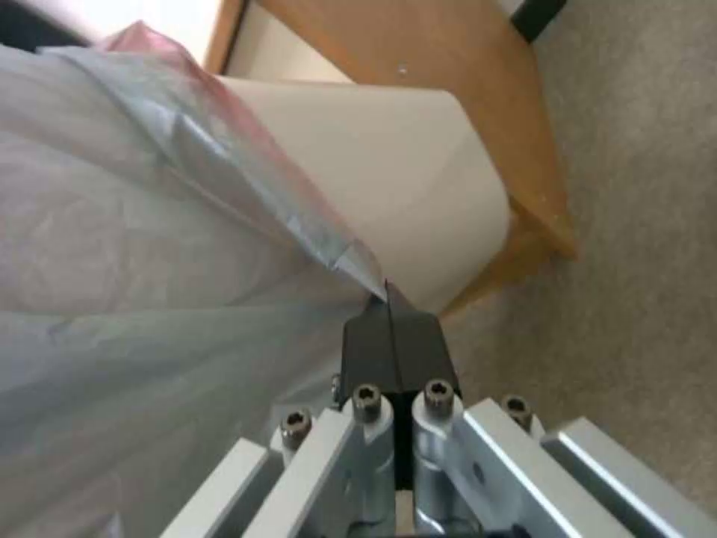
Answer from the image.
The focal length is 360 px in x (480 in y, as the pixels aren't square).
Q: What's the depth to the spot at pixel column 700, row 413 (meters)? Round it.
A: 0.33 meters.
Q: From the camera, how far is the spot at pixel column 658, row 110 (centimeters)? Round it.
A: 43 centimeters.
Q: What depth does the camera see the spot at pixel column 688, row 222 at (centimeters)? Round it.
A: 38 centimeters.
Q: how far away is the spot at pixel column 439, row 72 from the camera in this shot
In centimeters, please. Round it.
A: 40 centimeters.
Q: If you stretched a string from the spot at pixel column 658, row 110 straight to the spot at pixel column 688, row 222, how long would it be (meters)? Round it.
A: 0.12 meters.
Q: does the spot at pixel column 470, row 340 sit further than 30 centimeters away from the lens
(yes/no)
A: Yes.
